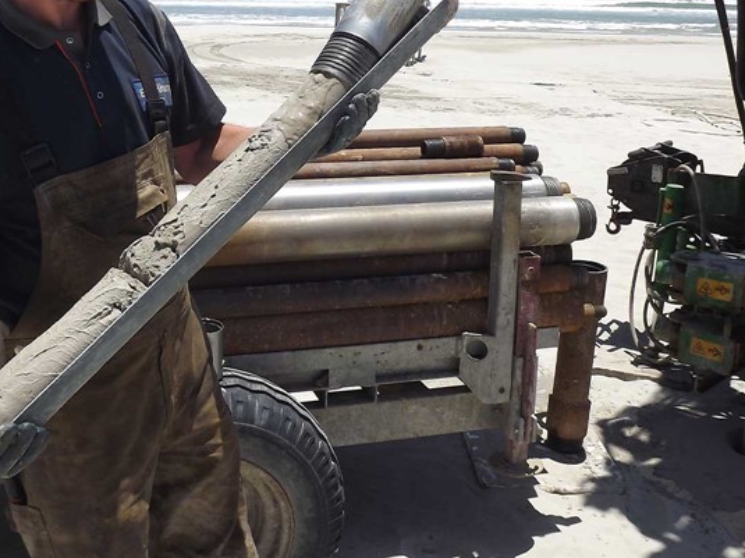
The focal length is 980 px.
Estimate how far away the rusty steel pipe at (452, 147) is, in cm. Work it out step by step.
Endpoints: (420, 148), (484, 147)
Real span ≈ 29.3 cm
Apparent span = √((484 − 420)² + (148 − 147)²) = 64 px
Distance = focal length × real span / apparent span = 980 × 29.3 / 64 = 448.7 cm
